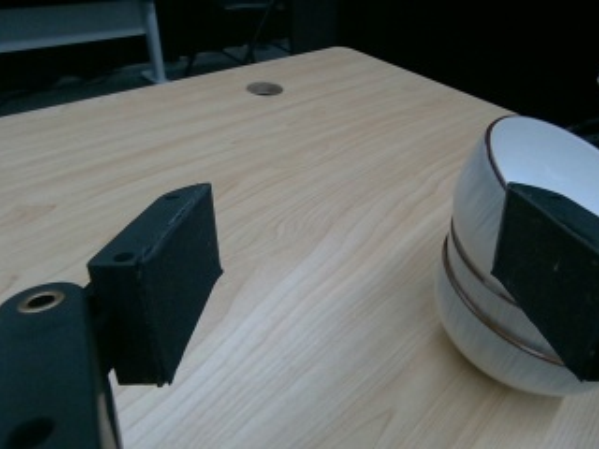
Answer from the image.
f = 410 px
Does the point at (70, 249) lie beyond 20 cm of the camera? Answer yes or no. yes
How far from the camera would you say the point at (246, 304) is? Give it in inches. About 10.9 in from the camera.
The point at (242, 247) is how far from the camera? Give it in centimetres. Looks like 31.7 cm.
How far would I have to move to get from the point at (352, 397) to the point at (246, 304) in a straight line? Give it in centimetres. My estimate is 9.3 cm.
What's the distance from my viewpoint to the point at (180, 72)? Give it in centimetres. It's roughly 213.1 cm from the lens.
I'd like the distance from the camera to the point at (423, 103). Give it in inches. 22.1 in from the camera.
